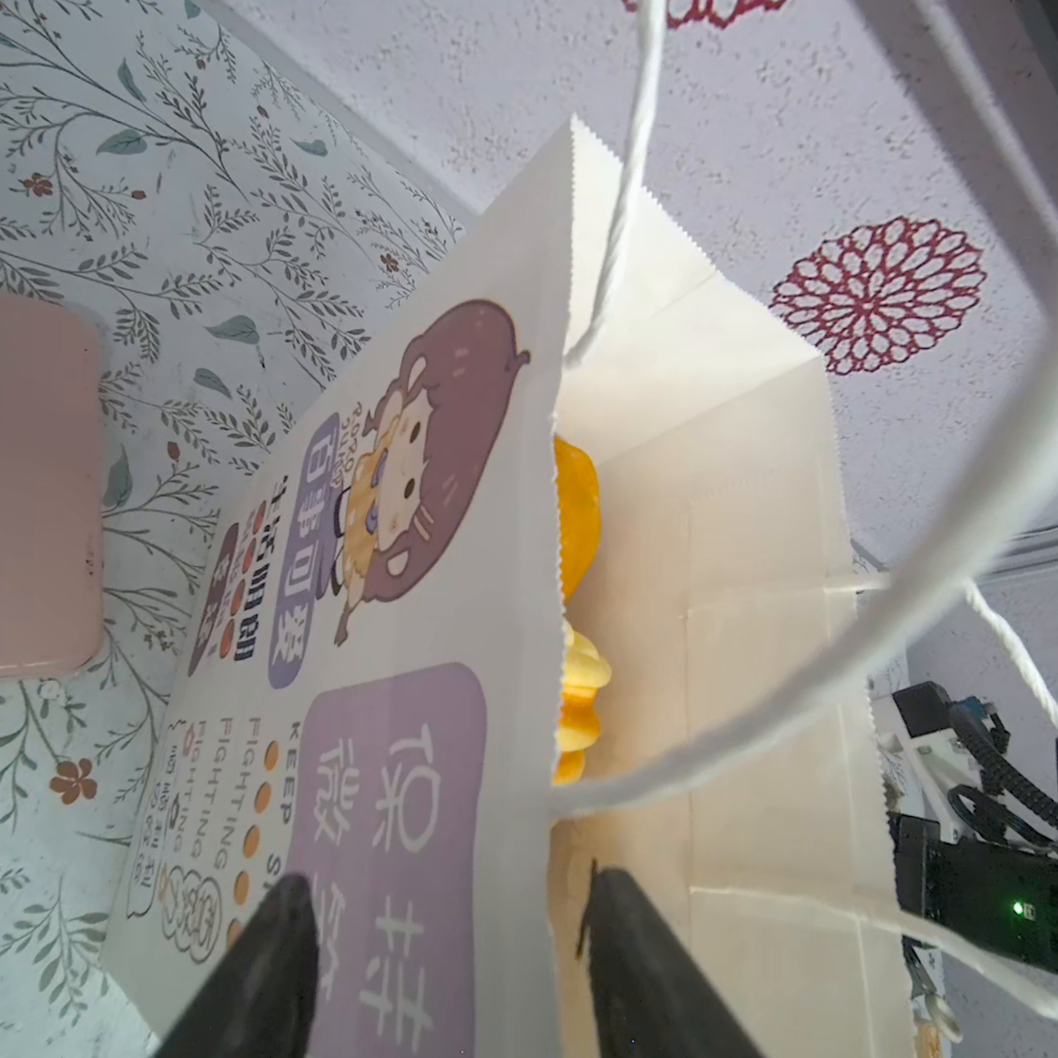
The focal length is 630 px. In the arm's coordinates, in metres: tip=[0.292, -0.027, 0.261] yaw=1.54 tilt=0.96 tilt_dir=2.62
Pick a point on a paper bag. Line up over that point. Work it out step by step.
Paper bag: at (394, 772)
Going straight down, the gripper lands at: (455, 911)
Offset right in the picture ≈ 0.002 m
Offset up in the picture ≈ 0.019 m
Picture right, in the arm's axes = (cos(yaw), sin(yaw)) = (cos(1.54), sin(1.54)) = (0.031, 1.000)
Picture up, in the arm's axes = (-sin(yaw), cos(yaw)) = (-1.000, 0.031)
Move = offset right × picture right + offset up × picture up = 0.002 × (0.031, 1.000) + 0.019 × (-1.000, 0.031) = (-0.019, 0.003) m
Goal = tip + move = (0.292, -0.027) + (-0.019, 0.003) = (0.273, -0.024) m
Distance to move = √((-0.019)² + 0.003²) = 0.019 m
Lined up to begin with (within 0.02 m)? 0.019 < 0.02, so yes
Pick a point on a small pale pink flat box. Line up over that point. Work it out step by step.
Small pale pink flat box: at (5, 479)
Going straight down, the gripper lands at: (455, 911)
Offset right in the picture ≈ -0.081 m
Offset up in the picture ≈ 0.134 m
Picture right, in the arm's axes = (cos(yaw), sin(yaw)) = (cos(1.54), sin(1.54)) = (0.031, 1.000)
Picture up, in the arm's axes = (-sin(yaw), cos(yaw)) = (-1.000, 0.031)
Move = offset right × picture right + offset up × picture up = -0.081 × (0.031, 1.000) + 0.134 × (-1.000, 0.031) = (-0.137, -0.077) m
Goal = tip + move = (0.292, -0.027) + (-0.137, -0.077) = (0.155, -0.104) m
Distance to move = √((-0.137)² + (-0.077)²) = 0.157 m
Lined up to begin with (within 0.02 m)? 0.157 ≥ 0.02, so no
